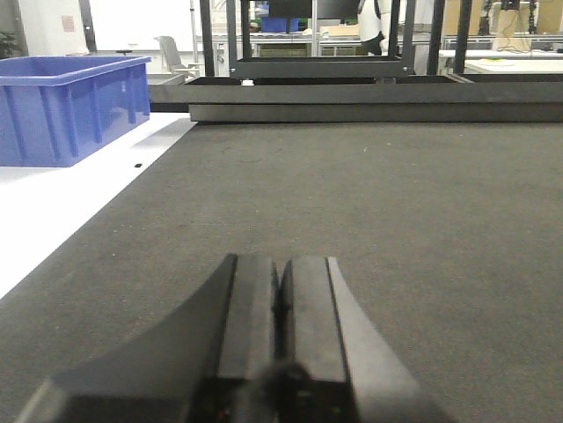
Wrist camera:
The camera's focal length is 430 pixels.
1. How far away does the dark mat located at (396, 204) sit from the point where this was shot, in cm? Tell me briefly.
55.0 centimetres from the camera.
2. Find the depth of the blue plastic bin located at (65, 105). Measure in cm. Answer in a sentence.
Its depth is about 79.0 centimetres.
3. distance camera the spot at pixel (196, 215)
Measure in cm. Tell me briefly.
Maybe 53.9 centimetres.
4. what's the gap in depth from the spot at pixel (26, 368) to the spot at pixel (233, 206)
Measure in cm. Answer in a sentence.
I'd say 26.4 centimetres.
